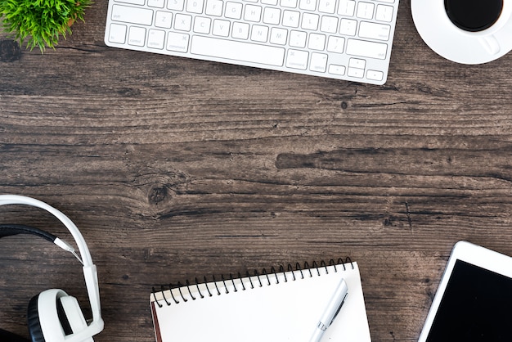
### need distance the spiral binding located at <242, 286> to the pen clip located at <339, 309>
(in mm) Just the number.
97

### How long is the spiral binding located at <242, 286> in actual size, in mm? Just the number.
197

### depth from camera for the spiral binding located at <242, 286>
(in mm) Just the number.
807

